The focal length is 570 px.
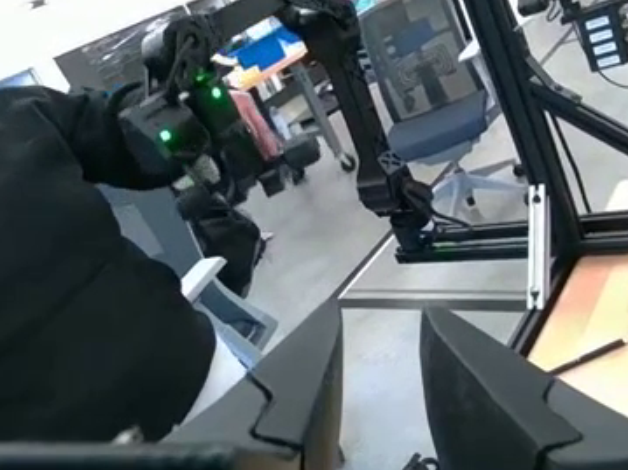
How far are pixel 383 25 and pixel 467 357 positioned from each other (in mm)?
3126

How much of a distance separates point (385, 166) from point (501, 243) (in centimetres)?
19.6

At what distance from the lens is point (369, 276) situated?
9.232 ft

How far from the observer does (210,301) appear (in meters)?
1.56

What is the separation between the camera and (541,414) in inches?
2.52

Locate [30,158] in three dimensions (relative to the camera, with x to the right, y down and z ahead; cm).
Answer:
(-30.1, -8.2, 61.3)

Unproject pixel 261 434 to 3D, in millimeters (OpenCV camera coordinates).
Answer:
(-6, 21, 61)

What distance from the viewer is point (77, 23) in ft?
14.20

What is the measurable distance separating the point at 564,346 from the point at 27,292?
0.56m

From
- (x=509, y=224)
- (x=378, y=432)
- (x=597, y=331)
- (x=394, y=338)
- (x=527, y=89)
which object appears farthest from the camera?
(x=394, y=338)

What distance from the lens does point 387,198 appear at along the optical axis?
835 mm

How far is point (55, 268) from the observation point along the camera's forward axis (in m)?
0.60

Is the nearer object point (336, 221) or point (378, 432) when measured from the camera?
point (378, 432)

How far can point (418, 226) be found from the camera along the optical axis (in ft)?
2.86

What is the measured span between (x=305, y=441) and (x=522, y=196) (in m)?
2.94

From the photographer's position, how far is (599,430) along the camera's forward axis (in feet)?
0.20

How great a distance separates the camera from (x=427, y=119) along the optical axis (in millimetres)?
2884

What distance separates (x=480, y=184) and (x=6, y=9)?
345.5 centimetres

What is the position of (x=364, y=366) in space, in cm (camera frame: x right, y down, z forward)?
(19.8, 50.4, 218.6)

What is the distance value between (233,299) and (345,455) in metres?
0.65

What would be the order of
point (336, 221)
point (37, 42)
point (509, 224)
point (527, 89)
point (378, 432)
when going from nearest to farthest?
point (527, 89) → point (509, 224) → point (378, 432) → point (336, 221) → point (37, 42)

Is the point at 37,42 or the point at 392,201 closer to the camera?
the point at 392,201

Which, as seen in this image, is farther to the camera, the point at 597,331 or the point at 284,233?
the point at 284,233
